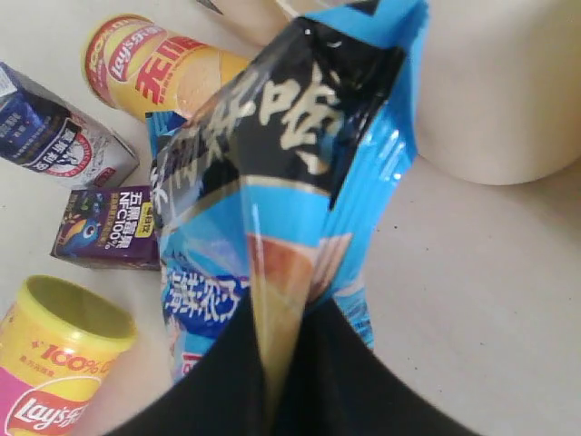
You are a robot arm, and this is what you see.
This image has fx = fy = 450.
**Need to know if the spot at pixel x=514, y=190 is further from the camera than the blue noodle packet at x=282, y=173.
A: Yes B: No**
A

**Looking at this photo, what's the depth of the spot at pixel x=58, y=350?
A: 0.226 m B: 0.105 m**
A

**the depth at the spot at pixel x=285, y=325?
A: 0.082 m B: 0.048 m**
A

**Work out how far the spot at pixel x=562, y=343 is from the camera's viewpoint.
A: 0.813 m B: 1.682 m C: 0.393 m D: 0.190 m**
D

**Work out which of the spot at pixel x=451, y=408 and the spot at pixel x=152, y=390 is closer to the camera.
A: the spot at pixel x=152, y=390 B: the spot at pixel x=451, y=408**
B

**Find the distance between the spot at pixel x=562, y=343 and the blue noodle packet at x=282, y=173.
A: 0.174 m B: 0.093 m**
A

